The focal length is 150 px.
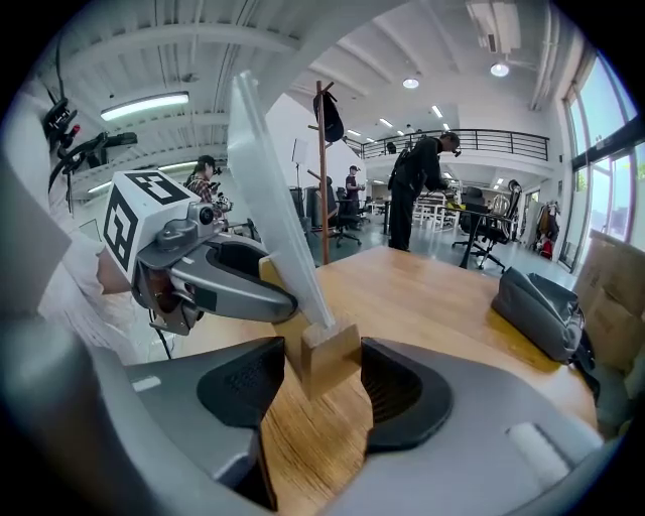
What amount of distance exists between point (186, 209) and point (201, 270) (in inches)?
2.92

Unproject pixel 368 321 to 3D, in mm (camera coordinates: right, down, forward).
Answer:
(116, 151, 357)

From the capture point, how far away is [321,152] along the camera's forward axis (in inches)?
28.63

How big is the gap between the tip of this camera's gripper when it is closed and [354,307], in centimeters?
32.8

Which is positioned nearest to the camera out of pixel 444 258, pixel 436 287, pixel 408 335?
pixel 408 335

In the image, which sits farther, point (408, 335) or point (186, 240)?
point (408, 335)

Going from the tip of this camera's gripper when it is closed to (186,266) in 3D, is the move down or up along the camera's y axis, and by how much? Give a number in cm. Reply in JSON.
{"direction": "up", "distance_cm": 4.9}

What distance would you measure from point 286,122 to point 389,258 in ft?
11.57

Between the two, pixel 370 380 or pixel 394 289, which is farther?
pixel 394 289

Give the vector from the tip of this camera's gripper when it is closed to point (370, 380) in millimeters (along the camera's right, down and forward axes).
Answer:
(36, 18, -32)

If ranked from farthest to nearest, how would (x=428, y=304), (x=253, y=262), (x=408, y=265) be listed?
(x=408, y=265)
(x=428, y=304)
(x=253, y=262)

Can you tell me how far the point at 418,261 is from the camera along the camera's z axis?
68.1 cm

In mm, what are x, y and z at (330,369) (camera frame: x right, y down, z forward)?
(5, 63, 78)

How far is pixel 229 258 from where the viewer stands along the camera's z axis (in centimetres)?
15.2

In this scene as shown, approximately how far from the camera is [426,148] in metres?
1.12

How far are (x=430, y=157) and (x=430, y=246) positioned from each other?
6.095ft

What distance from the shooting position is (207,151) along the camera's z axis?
315.7 centimetres

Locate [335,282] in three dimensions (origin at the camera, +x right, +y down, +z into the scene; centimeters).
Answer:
(4.7, 7.7, 54.1)

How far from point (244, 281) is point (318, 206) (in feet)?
11.63

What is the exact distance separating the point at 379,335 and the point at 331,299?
17.6cm

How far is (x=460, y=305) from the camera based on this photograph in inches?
14.34

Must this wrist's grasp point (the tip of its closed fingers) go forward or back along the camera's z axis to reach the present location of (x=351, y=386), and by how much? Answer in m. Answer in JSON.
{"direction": "forward", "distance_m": 0.109}

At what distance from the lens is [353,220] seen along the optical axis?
2.52 meters

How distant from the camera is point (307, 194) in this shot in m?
3.36

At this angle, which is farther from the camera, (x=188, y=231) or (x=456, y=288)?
(x=456, y=288)

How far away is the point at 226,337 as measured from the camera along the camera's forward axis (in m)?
0.32

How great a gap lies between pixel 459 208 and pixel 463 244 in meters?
1.83
